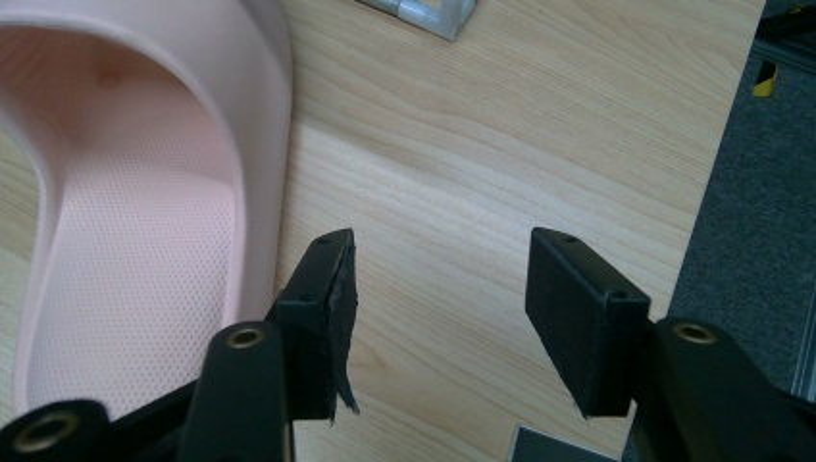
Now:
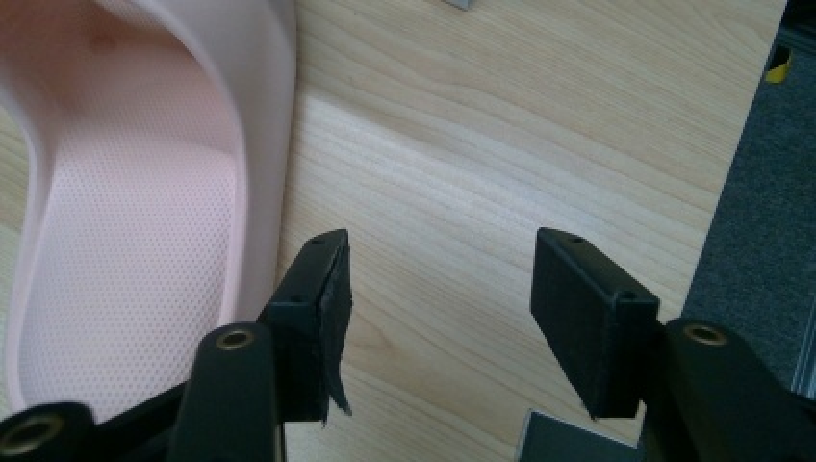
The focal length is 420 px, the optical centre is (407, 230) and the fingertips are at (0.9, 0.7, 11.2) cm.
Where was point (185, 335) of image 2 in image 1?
[188, 346]
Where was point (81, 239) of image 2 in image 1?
[89, 264]
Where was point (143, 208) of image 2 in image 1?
[147, 235]
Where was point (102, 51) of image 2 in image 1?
[108, 87]
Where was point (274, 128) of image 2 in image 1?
[270, 157]
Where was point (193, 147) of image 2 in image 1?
[193, 176]
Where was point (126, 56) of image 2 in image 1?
[130, 92]
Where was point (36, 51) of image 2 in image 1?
[47, 89]
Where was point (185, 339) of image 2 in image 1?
[188, 350]
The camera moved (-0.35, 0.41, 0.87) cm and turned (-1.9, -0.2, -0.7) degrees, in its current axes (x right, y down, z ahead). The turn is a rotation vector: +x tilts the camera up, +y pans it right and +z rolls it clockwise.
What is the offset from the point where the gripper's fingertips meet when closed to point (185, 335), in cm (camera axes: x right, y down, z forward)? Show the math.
Same point in image 1: (188, 346)
Lens distortion: small
With the camera's turn undone = (188, 346) rotated by (1.9, 0.2, 0.7) degrees = (190, 328)
Shift in y = 328 − 335 = -7 px, too small to triangulate
Depth ≈ 14.1 cm
Right of the camera = (x − centre x) × depth ÷ focal length = (185 − 407) × 14.1 ÷ 420 = -7.5 cm
Down from the camera = (y − centre y) × depth ÷ focal length = (335 − 230) × 14.1 ÷ 420 = 3.5 cm
From the fingertips = (right, down, depth) − fingertips = (-7.5, 3.5, 14.1) − (0.9, 0.7, 11.2) = (-8.4, 2.8, 2.9) cm
Between the fingers? no
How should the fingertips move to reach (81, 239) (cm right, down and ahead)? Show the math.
Same point in image 1: (89, 264)
Lens distortion: small, but the shift is too small to rely on once the turn is undone
Depth ≈ 15.0 cm
Right of the camera ≈ -11.8 cm
Down from the camera ≈ 0.3 cm
From the fingertips = (right, down, depth) − fingertips = (-11.8, 0.3, 15.0) − (0.9, 0.7, 11.2) = (-12.7, -0.4, 3.8) cm
Between the fingers? no
